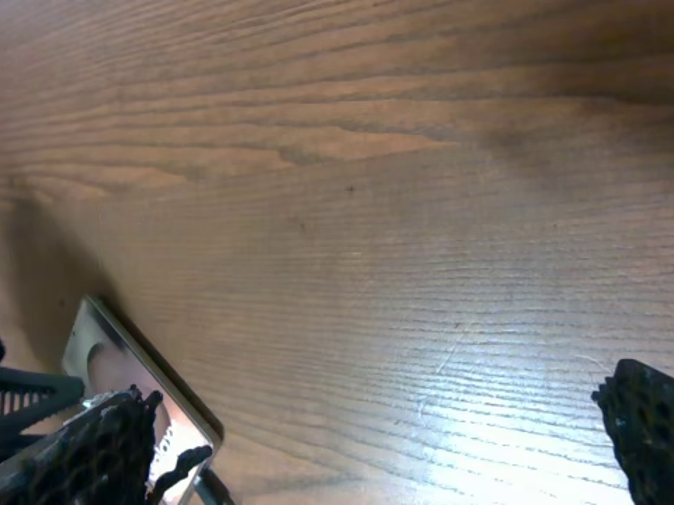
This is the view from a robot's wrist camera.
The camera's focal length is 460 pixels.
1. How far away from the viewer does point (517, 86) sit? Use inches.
Around 8.1 inches.
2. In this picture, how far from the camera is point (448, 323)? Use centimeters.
Around 22.7 centimeters.
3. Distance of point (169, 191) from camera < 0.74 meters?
Yes.
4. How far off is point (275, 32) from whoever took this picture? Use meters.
Around 0.273 meters.
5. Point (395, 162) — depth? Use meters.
Around 0.238 meters.
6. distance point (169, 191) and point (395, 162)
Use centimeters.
Around 17.1 centimeters.
